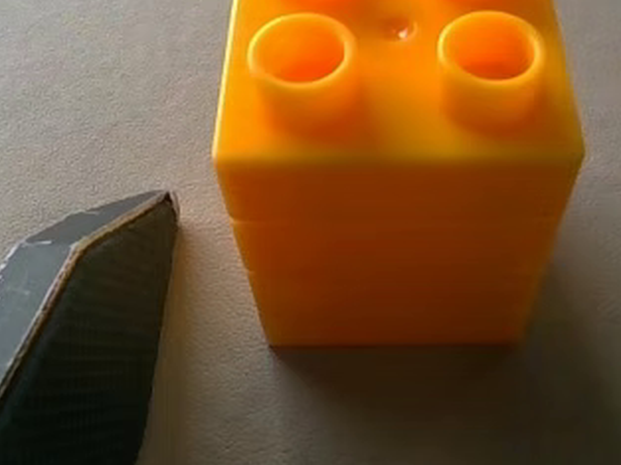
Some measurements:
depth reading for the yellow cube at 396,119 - 0.068 metres
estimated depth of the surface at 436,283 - 0.080 metres
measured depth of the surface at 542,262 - 0.078 metres
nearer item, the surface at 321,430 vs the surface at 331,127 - the surface at 331,127
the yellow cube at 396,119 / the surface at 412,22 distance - 0.012 metres
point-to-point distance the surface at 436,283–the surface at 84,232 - 0.036 metres
